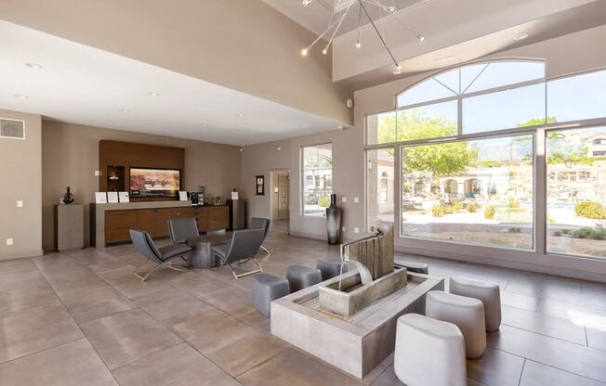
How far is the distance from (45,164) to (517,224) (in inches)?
404

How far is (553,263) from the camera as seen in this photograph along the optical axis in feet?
16.1

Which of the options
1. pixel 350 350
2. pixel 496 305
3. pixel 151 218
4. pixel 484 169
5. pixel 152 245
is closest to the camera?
pixel 350 350

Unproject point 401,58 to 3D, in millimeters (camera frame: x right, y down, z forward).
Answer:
(1923, -2609, 5562)

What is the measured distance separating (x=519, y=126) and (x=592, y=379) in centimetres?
432

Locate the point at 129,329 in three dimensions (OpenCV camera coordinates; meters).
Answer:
(-1.82, 1.44, 3.01)

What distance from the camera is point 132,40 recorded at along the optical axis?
3.61 meters

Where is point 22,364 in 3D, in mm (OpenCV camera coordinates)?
(-2374, 1453, 2426)

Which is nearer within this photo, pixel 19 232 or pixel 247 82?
pixel 247 82

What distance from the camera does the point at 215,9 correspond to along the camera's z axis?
4.51 meters

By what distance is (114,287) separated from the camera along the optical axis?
14.1ft

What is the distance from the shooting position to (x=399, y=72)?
6.02 m

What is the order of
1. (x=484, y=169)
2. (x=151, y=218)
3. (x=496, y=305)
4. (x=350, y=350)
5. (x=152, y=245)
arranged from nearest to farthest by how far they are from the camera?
(x=350, y=350) < (x=496, y=305) < (x=152, y=245) < (x=484, y=169) < (x=151, y=218)

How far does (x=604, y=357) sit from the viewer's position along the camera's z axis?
2.55 meters

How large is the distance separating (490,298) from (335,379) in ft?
6.21

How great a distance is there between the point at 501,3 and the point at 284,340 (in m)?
5.73

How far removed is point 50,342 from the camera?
2754mm

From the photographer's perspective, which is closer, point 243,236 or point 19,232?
point 243,236

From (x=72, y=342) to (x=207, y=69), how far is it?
377 cm

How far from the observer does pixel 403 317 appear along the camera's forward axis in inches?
91.2

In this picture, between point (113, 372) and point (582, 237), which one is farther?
point (582, 237)

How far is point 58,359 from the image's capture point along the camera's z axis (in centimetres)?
249

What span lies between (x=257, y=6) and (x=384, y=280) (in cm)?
505
